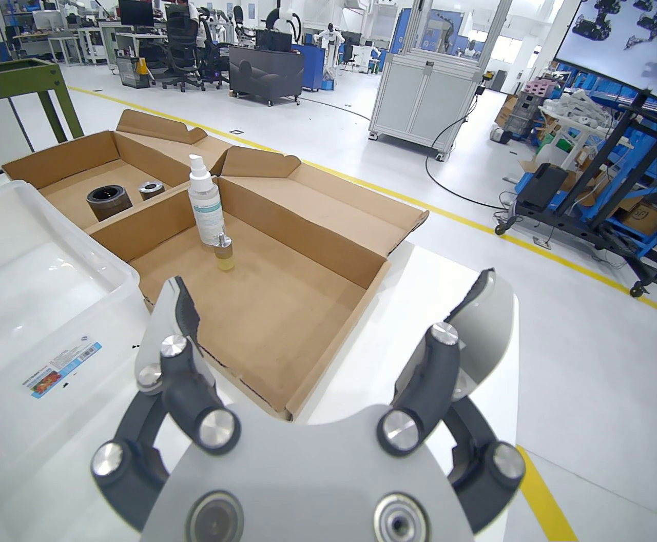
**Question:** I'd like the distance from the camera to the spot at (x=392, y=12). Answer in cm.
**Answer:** That's 577.2 centimeters.

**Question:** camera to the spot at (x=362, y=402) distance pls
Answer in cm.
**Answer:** Roughly 26.2 centimeters from the viewpoint.

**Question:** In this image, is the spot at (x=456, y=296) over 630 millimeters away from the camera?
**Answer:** no

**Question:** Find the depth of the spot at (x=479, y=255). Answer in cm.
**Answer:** It's 149.0 centimeters away.

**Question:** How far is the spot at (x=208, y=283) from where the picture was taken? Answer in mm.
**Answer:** Around 345 millimeters.

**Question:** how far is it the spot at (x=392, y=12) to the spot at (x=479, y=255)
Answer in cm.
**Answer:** That's roughly 766.3 centimeters.

